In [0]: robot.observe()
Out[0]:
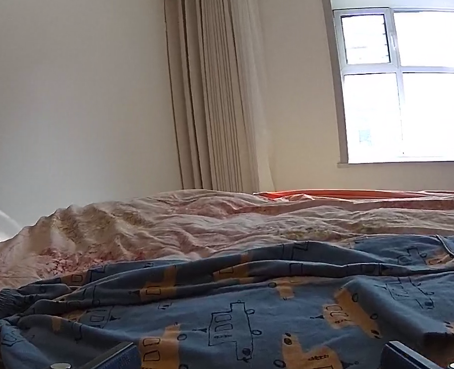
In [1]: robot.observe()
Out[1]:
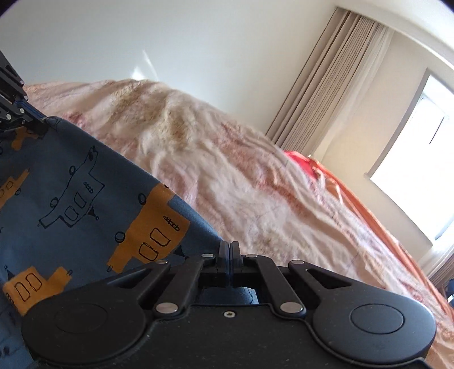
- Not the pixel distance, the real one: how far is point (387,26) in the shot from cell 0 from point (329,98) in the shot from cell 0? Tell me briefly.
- They're about 1.21 m apart.
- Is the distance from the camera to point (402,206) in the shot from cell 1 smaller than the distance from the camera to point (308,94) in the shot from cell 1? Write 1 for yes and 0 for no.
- 1
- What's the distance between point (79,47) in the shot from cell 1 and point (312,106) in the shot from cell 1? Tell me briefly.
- The distance is about 2.37 m.
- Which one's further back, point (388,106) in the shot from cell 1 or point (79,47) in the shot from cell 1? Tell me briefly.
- Point (388,106) in the shot from cell 1 is deeper.
